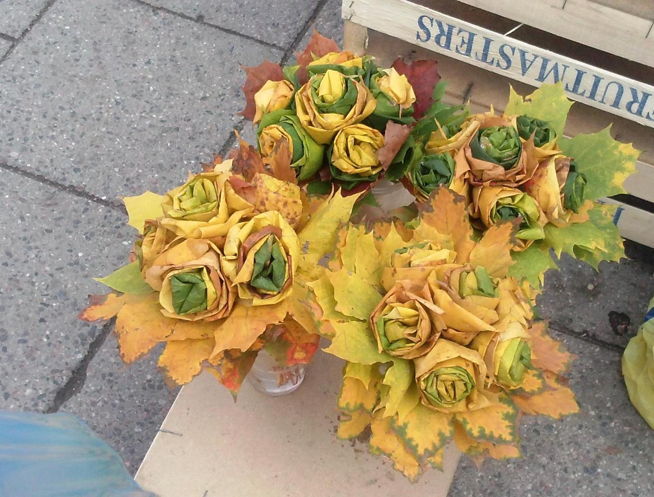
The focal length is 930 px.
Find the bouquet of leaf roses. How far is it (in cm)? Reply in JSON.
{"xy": [436, 337], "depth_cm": 81.9}
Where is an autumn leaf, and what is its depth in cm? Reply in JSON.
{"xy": [322, 233], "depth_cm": 89.1}
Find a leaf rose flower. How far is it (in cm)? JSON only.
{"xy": [205, 205], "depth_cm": 84.0}
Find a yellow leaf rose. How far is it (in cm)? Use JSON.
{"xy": [261, 258], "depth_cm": 82.0}
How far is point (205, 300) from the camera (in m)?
0.824
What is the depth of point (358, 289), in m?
0.855
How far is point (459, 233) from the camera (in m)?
0.885
